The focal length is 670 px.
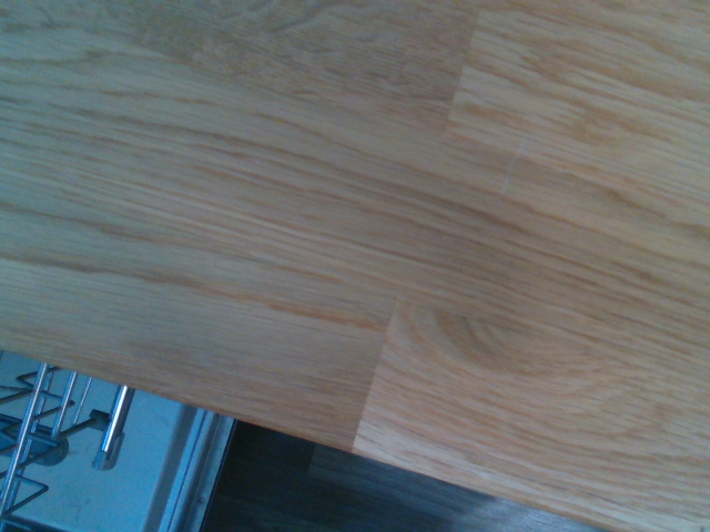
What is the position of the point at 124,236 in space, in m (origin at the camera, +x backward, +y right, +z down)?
(-0.185, -0.063, -0.006)

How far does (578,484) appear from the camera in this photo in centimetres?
19.1

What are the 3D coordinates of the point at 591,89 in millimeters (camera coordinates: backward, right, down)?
(-187, 65, -47)

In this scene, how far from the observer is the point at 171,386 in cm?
18.7

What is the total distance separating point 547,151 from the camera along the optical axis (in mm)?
187

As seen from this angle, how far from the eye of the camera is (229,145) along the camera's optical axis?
0.185 metres

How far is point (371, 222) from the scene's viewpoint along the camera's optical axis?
0.186 m

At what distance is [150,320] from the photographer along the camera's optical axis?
0.186m

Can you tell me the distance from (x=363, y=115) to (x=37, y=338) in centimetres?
10.8

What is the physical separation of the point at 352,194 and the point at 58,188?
8.0 cm

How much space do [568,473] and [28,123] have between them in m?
0.178

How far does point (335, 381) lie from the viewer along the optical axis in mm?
188

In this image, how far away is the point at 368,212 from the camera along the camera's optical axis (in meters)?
0.186

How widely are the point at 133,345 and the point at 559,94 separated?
0.447 feet
